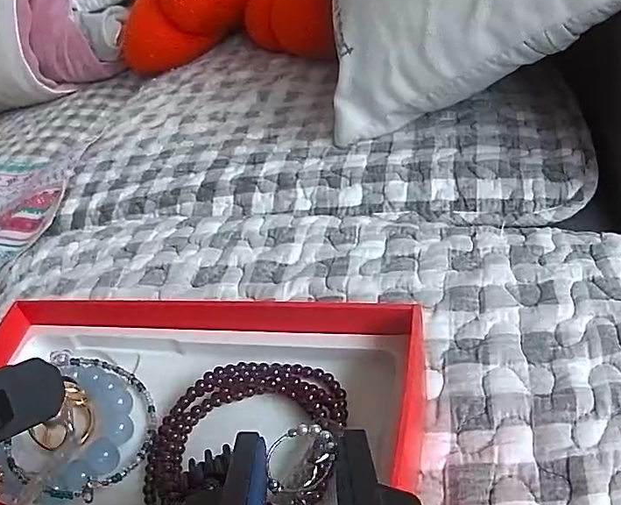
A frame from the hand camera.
Find the distance between the checked quilt seen at (x=583, y=387) and the camera. (in centimetres)
Answer: 19.4
Which of the surface at (x=457, y=174) and the surface at (x=512, y=36) is at the front, depth-wise?
Answer: surface at (x=512, y=36)
How far is the surface at (x=29, y=102) from me, looking through this camera (centimetres)?
Answer: 80.1
